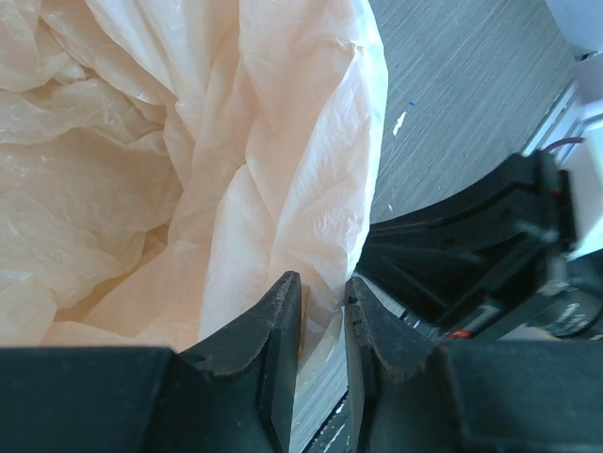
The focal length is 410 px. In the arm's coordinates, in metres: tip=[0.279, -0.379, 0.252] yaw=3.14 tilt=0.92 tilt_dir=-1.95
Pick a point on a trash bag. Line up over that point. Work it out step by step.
Trash bag: at (155, 129)
Where the gripper would land: (319, 277)
Offset right in the image ≈ -0.043 m
Offset up in the image ≈ 0.086 m
Image right, in the arm's axes = (cos(yaw), sin(yaw)) = (cos(3.14), sin(3.14)) = (-1.000, 0.002)
Image up, in the arm's axes = (-sin(yaw), cos(yaw)) = (-0.002, -1.000)
Move = offset right × image right + offset up × image up = -0.043 × (-1.000, 0.002) + 0.086 × (-0.002, -1.000) = (0.043, -0.086) m
Goal = tip + move = (0.279, -0.379) + (0.043, -0.086) = (0.322, -0.465) m
Length of the move = √(0.043² + (-0.086)²) = 0.096 m
Lined up before moving (within 0.02 m)? 0.096 ≥ 0.02, so no
